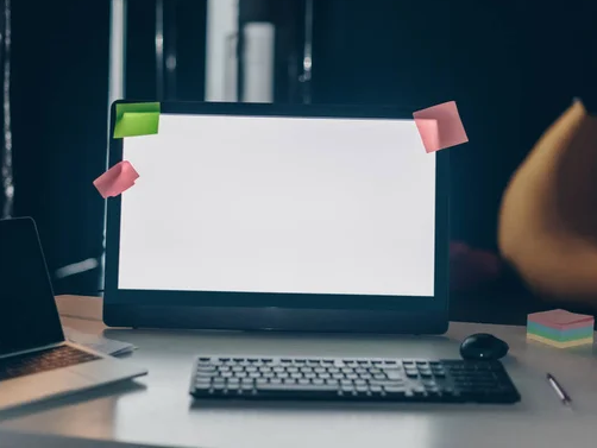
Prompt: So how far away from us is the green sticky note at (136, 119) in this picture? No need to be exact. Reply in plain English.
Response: Around 200 centimeters.

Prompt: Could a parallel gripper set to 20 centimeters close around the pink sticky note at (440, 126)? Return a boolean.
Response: true

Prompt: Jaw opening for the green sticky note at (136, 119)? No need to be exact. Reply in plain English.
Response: roughly 7 centimeters

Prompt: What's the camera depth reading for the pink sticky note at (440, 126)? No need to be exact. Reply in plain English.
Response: Approximately 202 centimeters.

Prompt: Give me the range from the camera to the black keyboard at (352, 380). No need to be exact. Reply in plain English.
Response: 175 centimeters or so.

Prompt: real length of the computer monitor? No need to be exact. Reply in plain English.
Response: It's 53 centimeters long.

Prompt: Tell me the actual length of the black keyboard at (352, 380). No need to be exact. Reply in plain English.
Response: Somewhere around 44 centimeters.

